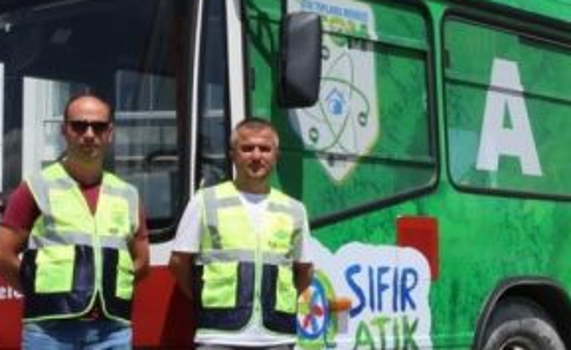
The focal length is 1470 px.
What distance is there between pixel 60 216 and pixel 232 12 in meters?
1.32

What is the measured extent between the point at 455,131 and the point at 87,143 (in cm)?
269

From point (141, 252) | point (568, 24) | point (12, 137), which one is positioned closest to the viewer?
point (141, 252)

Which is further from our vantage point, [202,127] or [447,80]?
[447,80]

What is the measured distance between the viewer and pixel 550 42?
29.1ft

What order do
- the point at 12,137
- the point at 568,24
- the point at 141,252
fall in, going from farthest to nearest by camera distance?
the point at 568,24 → the point at 12,137 → the point at 141,252

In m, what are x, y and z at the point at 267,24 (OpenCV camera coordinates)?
(-0.08, -0.70, 6.85)

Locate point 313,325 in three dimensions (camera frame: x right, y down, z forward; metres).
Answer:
(0.13, 0.71, 6.97)

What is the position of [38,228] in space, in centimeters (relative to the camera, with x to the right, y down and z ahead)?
(-99, 21, 600)

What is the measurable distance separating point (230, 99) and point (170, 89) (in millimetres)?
269

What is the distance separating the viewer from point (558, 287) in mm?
8599

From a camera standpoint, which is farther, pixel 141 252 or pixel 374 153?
pixel 374 153

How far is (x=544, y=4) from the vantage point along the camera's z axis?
29.1 feet

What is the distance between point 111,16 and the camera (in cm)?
691

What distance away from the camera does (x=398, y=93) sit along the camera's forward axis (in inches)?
303

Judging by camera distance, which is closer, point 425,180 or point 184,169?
point 184,169

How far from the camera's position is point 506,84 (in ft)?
27.9

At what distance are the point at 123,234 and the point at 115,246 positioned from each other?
2.4 inches

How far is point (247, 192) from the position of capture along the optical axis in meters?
6.34

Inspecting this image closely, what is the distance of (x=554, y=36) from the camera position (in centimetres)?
893

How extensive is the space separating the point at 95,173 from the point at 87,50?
1.07 metres

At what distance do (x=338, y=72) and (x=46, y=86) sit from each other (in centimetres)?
144

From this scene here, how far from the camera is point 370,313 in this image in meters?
7.31
